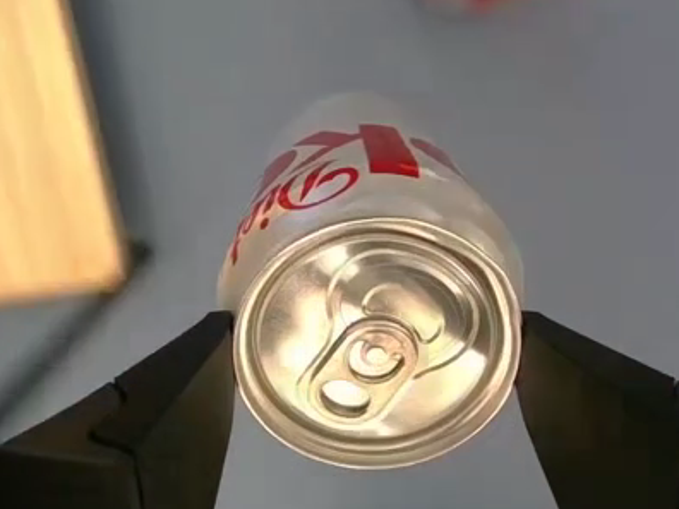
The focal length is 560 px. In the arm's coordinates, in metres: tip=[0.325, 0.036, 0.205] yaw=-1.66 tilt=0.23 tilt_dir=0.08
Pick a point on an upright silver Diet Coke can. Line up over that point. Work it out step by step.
Upright silver Diet Coke can: at (374, 331)
Spot straight below the gripper: (375, 338)
Error right in the picture ≈ 0.000 m
Error up in the picture ≈ 0.004 m
Picture right, in the arm's axes = (cos(yaw), sin(yaw)) = (cos(-1.66), sin(-1.66)) = (-0.089, -0.996)
Picture up, in the arm's axes = (-sin(yaw), cos(yaw)) = (0.996, -0.089)
Move = error right × picture right + error up × picture up = 0.000 × (-0.089, -0.996) + 0.004 × (0.996, -0.089) = (0.004, 0.000) m
New position = tip + move = (0.325, 0.036) + (0.004, 0.000) = (0.329, 0.036) m
Distance to move = √(0.004² + 0.000²) = 0.004 m
Lined up already (within 0.02 m)? 0.004 < 0.02, so yes
